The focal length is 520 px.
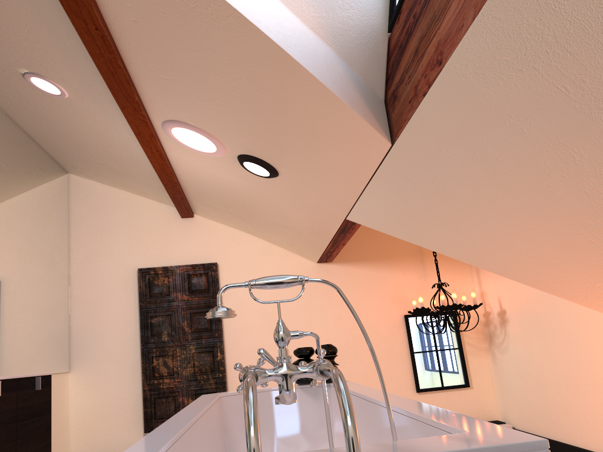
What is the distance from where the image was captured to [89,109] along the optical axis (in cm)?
285

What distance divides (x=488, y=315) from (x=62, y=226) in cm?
356

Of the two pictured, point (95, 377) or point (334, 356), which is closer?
point (334, 356)

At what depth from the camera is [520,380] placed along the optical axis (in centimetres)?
391

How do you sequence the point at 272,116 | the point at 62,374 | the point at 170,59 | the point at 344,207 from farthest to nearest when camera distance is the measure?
1. the point at 62,374
2. the point at 344,207
3. the point at 272,116
4. the point at 170,59

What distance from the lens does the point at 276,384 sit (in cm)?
423

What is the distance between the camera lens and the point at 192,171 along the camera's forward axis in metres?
3.32

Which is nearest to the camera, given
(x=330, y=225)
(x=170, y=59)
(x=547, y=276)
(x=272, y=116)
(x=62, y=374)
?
(x=547, y=276)

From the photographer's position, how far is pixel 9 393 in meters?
2.33

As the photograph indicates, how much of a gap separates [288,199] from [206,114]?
2.83 ft

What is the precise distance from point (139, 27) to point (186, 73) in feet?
0.85

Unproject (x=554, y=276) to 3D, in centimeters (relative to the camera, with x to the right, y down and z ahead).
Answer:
(85, 10, 175)

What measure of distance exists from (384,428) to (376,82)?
1238 mm

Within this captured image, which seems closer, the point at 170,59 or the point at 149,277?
the point at 170,59

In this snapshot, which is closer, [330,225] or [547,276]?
[547,276]

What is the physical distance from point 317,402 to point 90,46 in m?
2.02

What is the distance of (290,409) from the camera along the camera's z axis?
284 centimetres

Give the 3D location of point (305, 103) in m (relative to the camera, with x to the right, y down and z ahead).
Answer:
(0.02, -0.54, 1.94)

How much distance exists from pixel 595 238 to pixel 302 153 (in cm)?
130

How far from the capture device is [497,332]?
418 cm

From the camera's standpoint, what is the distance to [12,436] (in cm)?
233

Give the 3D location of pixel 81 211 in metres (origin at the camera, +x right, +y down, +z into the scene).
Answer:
(-1.86, -0.30, 4.42)

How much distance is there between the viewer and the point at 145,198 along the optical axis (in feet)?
14.7
